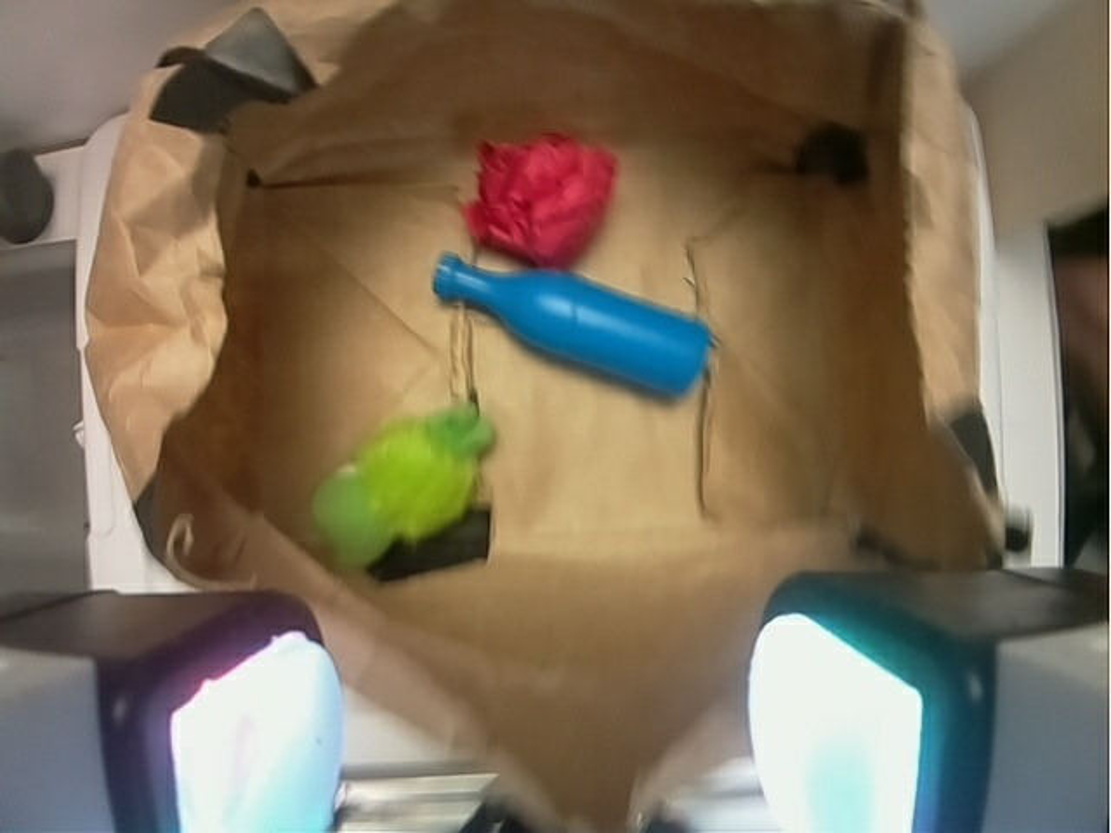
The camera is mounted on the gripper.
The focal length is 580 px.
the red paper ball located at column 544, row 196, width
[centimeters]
5.0 cm.
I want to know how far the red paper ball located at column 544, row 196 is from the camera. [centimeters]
20.9 cm.
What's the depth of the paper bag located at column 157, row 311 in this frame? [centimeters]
13.9 cm.
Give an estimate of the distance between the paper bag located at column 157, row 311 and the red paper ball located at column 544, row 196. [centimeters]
13.3 cm.
